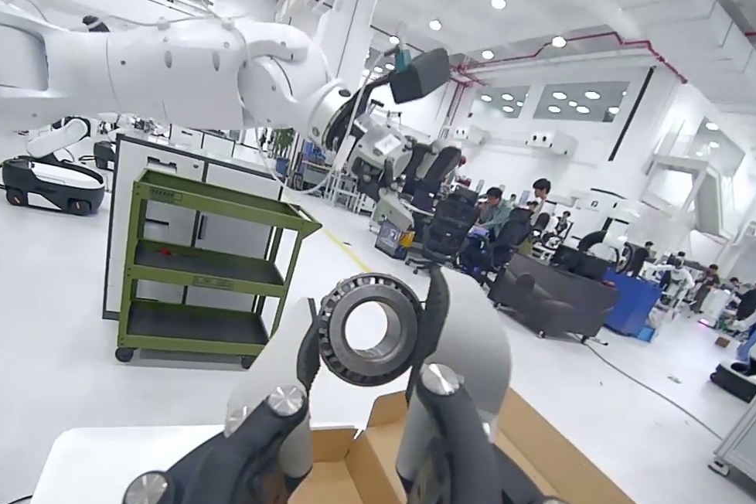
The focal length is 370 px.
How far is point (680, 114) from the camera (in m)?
4.338
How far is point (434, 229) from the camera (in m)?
3.812
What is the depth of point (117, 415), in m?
1.260
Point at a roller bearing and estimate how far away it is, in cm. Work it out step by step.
Location: (364, 367)
Edges: (370, 274), (370, 386)
Span in the image = 386 - 274 = 112 px
Physical span: about 4.0 cm
Depth = focal length * physical span / span in the image = 370 * 4.0 / 112 = 13.2 cm
